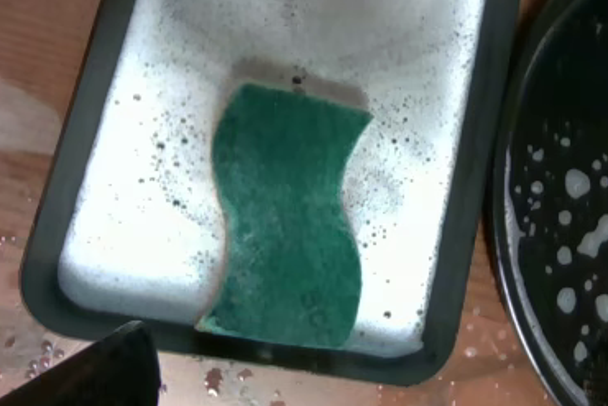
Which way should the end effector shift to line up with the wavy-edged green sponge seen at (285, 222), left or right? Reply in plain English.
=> Looks like left.
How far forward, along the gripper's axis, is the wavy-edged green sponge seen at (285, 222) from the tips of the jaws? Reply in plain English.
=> Roughly 135 mm ahead of the tips.
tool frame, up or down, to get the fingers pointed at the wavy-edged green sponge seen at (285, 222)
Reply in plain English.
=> Shift down.
